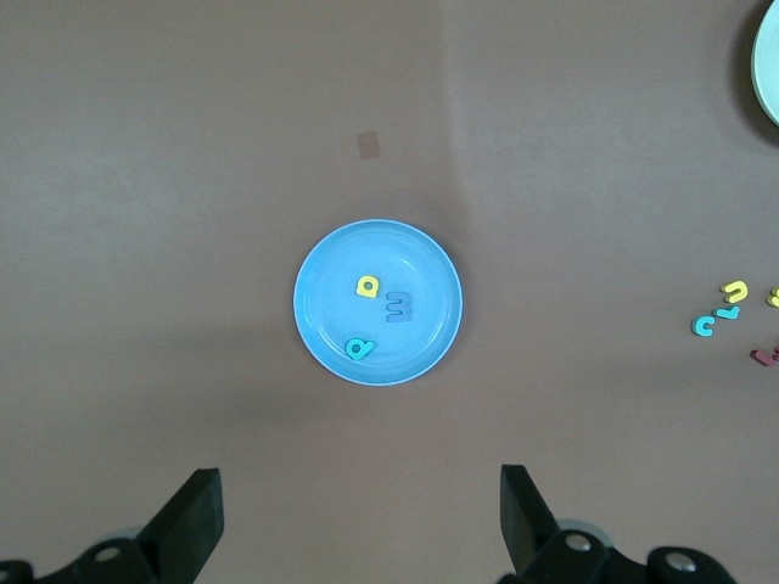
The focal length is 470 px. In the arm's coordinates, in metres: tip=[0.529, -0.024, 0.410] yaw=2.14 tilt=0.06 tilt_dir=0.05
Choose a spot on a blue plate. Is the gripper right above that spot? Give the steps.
Blue plate: pixel (377, 303)
Spot straight below the gripper: (395, 299)
Error right in the picture ≈ -0.022 m
Error up in the picture ≈ -0.005 m
Picture right, in the arm's axes = (cos(yaw), sin(yaw)) = (cos(2.14), sin(2.14)) = (-0.539, 0.842)
Picture up, in the arm's axes = (-sin(yaw), cos(yaw)) = (-0.842, -0.539)
Move = error right × picture right + error up × picture up = -0.022 × (-0.539, 0.842) + (-0.005) × (-0.842, -0.539) = (0.016, -0.016) m
Goal = tip + move = (0.529, -0.024) + (0.016, -0.016) = (0.545, -0.040) m
Distance to move = √(0.016² + (-0.016)²) = 0.023 m
Lined up (within 0.02 m)? 0.023 ≥ 0.02, so no
